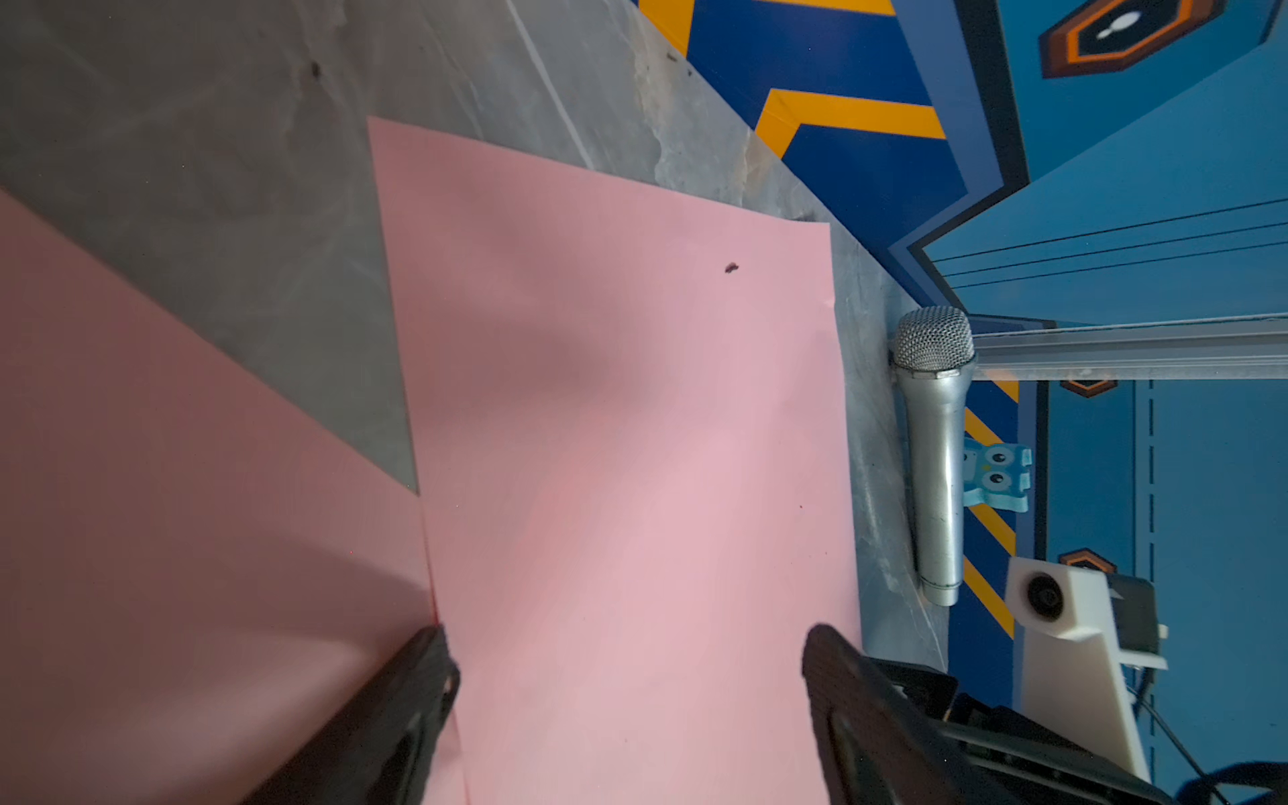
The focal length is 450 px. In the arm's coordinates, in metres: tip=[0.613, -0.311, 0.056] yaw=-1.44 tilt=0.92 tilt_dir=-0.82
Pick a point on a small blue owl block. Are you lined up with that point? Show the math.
Small blue owl block: pixel (995, 473)
Spot straight below the gripper: (543, 605)
Gap right in the image ~ 0.384 m
Gap up in the image ~ -0.007 m (measured parallel to the ground, though from here the point appears above the landing spot)
Image right, in the arm's axes = (cos(yaw), sin(yaw)) = (cos(-1.44), sin(-1.44)) = (0.130, -0.991)
Image up, in the arm's axes = (-sin(yaw), cos(yaw)) = (0.991, 0.130)
Move = gap right * image right + gap up * image up = 0.384 * (0.130, -0.991) + (-0.007) * (0.991, 0.130) = (0.043, -0.381) m
Target = tip + move = (0.613, -0.311) + (0.043, -0.381) = (0.656, -0.692) m
Distance to move = sqrt(0.043**2 + (-0.381)**2) = 0.383 m
Lined up (within 0.02 m)? 0.383 >= 0.02, so no
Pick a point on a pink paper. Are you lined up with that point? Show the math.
Pink paper: pixel (217, 574)
Spot straight below the gripper: (543, 605)
Gap right in the image ~ -0.061 m
Gap up in the image ~ 0.023 m
Image right, in the arm's axes = (cos(yaw), sin(yaw)) = (cos(-1.44), sin(-1.44)) = (0.130, -0.991)
Image up, in the arm's axes = (-sin(yaw), cos(yaw)) = (0.991, 0.130)
Move = gap right * image right + gap up * image up = -0.061 * (0.130, -0.991) + 0.023 * (0.991, 0.130) = (0.015, 0.063) m
Target = tip + move = (0.613, -0.311) + (0.015, 0.063) = (0.628, -0.248) m
Distance to move = sqrt(0.015**2 + 0.063**2) = 0.065 m
Lined up (within 0.02 m)? 0.065 >= 0.02, so no
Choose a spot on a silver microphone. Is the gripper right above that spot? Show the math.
Silver microphone: pixel (932, 337)
Spot straight below the gripper: (543, 605)
Gap right in the image ~ 0.276 m
Gap up in the image ~ 0.086 m
Image right, in the arm's axes = (cos(yaw), sin(yaw)) = (cos(-1.44), sin(-1.44)) = (0.130, -0.991)
Image up, in the arm's axes = (-sin(yaw), cos(yaw)) = (0.991, 0.130)
Move = gap right * image right + gap up * image up = 0.276 * (0.130, -0.991) + 0.086 * (0.991, 0.130) = (0.121, -0.262) m
Target = tip + move = (0.613, -0.311) + (0.121, -0.262) = (0.734, -0.573) m
Distance to move = sqrt(0.121**2 + (-0.262)**2) = 0.289 m
Lined up (within 0.02 m)? 0.289 >= 0.02, so no
